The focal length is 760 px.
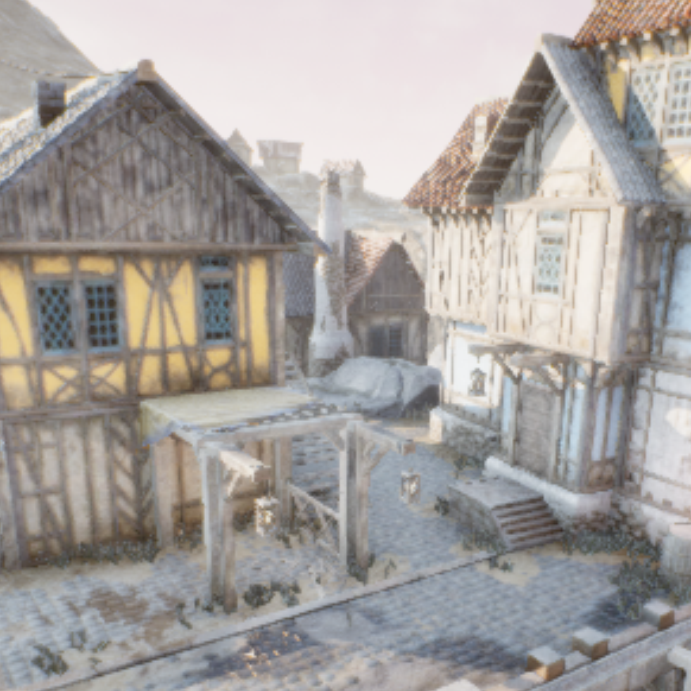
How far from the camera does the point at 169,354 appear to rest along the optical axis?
51.0 feet

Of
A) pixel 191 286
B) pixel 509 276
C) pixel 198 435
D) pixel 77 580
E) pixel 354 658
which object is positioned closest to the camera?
pixel 354 658

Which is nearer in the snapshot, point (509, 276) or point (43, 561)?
point (43, 561)

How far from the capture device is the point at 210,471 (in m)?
12.8

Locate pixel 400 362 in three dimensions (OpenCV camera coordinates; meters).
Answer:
(2.11, 0.77, 28.48)

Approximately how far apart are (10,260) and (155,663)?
7310mm

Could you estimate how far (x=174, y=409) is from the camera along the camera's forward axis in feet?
47.0

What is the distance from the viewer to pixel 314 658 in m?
11.3

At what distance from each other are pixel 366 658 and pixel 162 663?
3118 millimetres

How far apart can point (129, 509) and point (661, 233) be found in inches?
469

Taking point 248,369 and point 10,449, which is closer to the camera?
point 10,449

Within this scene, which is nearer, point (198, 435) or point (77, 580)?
point (198, 435)

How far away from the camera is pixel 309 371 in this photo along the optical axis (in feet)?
96.9

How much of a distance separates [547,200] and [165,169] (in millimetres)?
7752

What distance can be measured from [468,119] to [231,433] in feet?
46.6

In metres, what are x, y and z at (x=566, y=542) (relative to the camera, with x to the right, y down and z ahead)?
(4.81, 4.30, 15.70)

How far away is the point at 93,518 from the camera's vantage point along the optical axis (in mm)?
15126

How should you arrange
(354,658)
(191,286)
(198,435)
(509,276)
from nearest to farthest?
1. (354,658)
2. (198,435)
3. (191,286)
4. (509,276)

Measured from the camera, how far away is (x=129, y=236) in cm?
1465

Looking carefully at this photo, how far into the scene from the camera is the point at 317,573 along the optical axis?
14298 millimetres

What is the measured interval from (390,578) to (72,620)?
5.63 metres

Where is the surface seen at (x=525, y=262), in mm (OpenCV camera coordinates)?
(4031, -1739, 16978)

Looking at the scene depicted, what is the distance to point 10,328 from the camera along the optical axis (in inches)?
552
